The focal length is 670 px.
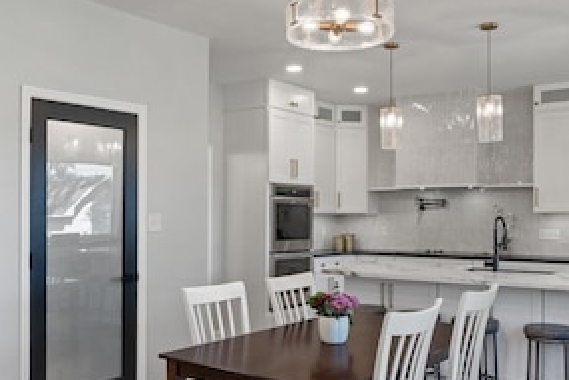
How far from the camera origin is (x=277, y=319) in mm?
3644

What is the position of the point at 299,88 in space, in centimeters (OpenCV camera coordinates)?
(14, -101, 687)

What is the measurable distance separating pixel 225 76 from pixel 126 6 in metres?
2.14

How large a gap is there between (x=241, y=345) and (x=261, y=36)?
2832 mm

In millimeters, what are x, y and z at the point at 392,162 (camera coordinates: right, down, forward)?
(1203, -293, 7599)

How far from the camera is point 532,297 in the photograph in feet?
14.6

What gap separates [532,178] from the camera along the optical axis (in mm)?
6716

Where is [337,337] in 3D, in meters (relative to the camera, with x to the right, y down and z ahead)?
(0.23, 0.66, 2.94)

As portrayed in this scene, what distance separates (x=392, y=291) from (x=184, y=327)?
159 cm

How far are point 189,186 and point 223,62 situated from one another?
4.82ft

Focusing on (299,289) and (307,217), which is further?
(307,217)

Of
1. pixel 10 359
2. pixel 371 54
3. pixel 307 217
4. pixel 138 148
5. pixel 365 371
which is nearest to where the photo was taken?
pixel 365 371

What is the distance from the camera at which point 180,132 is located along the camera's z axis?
189 inches

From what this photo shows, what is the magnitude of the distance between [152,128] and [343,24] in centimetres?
209

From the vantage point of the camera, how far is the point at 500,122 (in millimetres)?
4405

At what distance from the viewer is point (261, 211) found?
633cm

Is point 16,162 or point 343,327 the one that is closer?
point 343,327

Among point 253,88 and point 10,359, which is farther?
point 253,88

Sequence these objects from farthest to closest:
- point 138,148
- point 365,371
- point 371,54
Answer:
point 371,54 → point 138,148 → point 365,371

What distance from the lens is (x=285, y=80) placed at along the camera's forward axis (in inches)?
260

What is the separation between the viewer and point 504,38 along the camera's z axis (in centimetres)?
511

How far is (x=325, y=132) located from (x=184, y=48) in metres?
2.84

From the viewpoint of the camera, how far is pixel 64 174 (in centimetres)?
404
